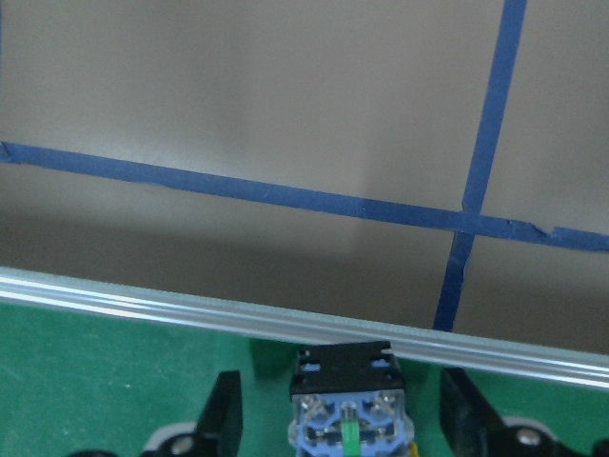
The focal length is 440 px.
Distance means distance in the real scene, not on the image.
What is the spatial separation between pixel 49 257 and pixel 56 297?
82 millimetres

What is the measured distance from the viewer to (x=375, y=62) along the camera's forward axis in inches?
8.09

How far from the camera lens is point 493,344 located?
6.80 inches

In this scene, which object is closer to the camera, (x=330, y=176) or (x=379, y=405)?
(x=379, y=405)

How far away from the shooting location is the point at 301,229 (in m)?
0.223

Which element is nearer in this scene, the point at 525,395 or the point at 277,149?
the point at 525,395

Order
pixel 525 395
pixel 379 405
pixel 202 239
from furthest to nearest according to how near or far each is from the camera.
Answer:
pixel 202 239 > pixel 525 395 > pixel 379 405

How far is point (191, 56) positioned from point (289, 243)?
0.101 meters

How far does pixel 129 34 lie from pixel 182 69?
2.9 centimetres

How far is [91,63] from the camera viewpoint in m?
0.213

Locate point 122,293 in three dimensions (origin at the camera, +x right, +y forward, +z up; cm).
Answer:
(-7.1, 17.1, -2.5)

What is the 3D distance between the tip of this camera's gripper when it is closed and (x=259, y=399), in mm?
31

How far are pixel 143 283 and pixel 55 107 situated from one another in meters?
0.098

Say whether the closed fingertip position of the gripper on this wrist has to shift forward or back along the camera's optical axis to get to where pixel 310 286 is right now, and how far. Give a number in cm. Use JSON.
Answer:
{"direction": "forward", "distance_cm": 6.9}

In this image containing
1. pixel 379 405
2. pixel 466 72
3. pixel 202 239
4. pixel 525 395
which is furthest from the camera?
pixel 202 239

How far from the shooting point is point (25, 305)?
16.4cm

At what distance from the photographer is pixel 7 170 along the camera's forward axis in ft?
0.741

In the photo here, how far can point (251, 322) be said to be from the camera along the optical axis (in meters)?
0.166

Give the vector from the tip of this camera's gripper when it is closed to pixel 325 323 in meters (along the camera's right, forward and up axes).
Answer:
(-0.004, 0.012, 0.021)

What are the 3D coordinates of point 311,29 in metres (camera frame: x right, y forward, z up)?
(0.003, 0.204, 0.093)

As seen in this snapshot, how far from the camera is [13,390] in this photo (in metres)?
0.171

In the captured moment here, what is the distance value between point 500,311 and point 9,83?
0.889 feet

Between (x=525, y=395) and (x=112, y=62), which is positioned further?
(x=112, y=62)

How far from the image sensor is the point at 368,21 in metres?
0.202

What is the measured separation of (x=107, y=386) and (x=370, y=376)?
101 mm

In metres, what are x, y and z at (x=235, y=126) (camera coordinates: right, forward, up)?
(-0.034, 0.215, 0.051)

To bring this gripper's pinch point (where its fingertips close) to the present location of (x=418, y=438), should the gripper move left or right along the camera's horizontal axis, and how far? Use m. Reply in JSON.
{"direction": "right", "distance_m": 0.030}
